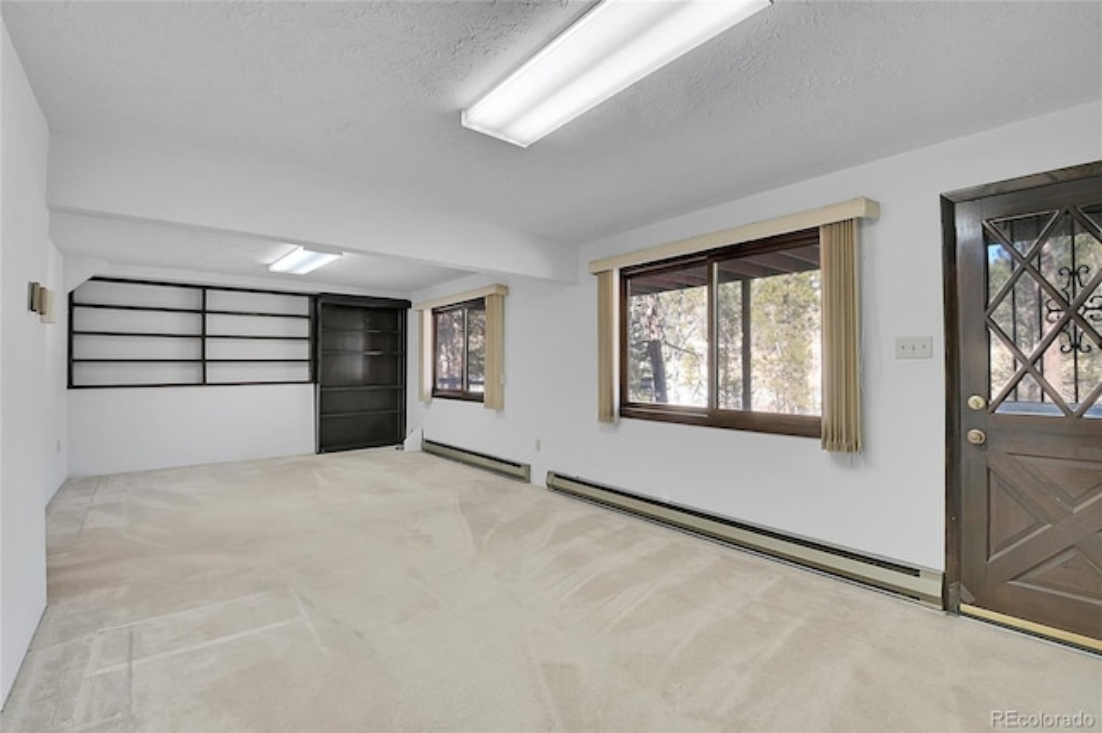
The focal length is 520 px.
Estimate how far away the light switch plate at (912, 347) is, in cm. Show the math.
Edge pixels: (895, 347), (933, 347)
True size ≈ 20.7 cm
Apparent size = 933 − 895 = 38 px
Depth = focal length × true size ÷ apparent size = 520 × 20.7 ÷ 38 = 283.3 cm
